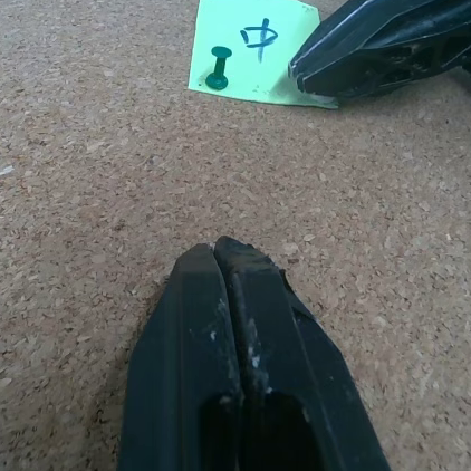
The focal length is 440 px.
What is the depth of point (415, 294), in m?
0.108
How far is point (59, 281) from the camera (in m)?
0.098
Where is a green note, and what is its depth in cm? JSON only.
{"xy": [263, 25], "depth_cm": 18.0}
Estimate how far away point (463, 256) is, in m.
0.118
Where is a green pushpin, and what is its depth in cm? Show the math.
Location: (217, 80)
Endpoints: (215, 88), (221, 46)
Apparent span = sqrt((221 - 215)^2 + (88 - 46)^2) = 42 px
True span ≈ 1.3 cm
Depth = focal length * true span / apparent span = 440 * 1.3 / 42 = 13.6 cm
